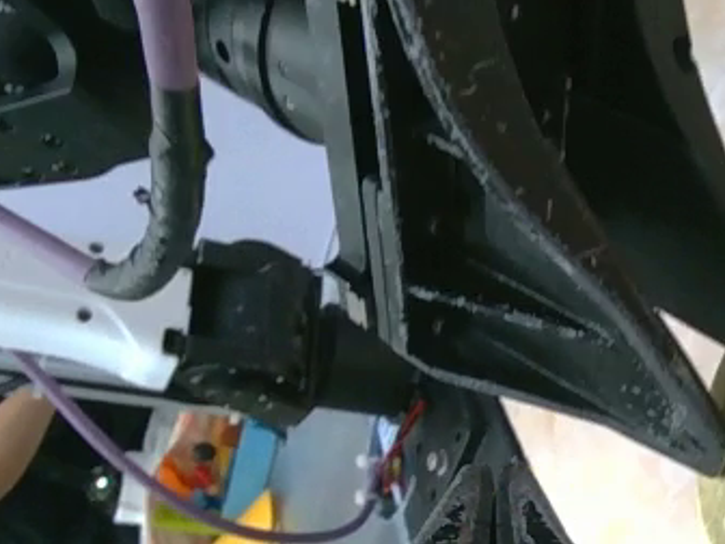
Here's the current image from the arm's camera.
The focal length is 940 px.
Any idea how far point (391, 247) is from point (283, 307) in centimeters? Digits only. 31
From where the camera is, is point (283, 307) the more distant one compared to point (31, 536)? nope
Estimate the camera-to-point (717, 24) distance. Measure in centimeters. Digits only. 34
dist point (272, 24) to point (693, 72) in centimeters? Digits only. 10
